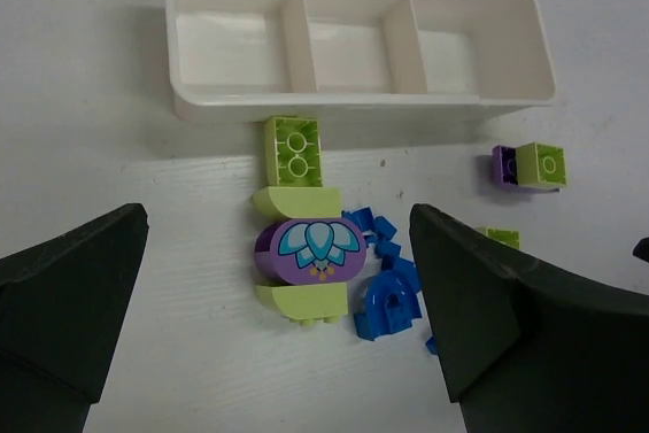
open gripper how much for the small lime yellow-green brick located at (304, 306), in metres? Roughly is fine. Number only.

0.02

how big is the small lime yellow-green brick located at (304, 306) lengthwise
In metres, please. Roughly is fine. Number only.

0.05

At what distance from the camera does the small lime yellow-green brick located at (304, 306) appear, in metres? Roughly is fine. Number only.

0.26

